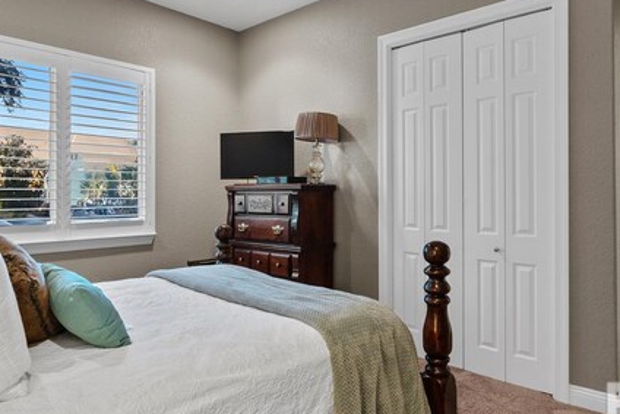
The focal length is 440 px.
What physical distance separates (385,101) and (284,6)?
1.42 meters

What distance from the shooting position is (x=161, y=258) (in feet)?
13.2

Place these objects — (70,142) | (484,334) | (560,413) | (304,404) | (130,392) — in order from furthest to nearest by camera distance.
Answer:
(70,142) > (484,334) > (560,413) > (304,404) > (130,392)

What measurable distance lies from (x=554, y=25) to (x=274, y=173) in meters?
2.31

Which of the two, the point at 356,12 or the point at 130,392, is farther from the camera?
the point at 356,12

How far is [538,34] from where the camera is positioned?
2.59m

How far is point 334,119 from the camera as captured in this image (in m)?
3.56

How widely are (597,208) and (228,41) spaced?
3.66 m

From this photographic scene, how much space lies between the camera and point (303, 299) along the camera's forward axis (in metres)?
1.81

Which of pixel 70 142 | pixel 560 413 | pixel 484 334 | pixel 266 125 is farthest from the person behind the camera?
pixel 266 125

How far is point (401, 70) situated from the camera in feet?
10.8

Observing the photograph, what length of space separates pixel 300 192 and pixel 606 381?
89.5 inches

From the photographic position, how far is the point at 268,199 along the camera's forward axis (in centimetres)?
357

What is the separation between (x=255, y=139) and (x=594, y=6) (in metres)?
2.60

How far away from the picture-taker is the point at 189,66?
4206 millimetres

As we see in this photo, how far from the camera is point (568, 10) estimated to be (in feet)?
8.01

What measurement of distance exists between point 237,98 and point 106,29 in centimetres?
135

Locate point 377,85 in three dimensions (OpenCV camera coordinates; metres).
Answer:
(0.54, -0.95, 3.39)

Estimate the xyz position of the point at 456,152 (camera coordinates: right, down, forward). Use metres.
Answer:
(1.02, -0.38, 3.00)

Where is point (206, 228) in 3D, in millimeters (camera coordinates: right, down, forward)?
(-1005, 213, 4395)

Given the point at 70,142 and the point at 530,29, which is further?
the point at 70,142

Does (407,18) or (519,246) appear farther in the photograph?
(407,18)

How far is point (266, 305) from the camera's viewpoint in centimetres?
175
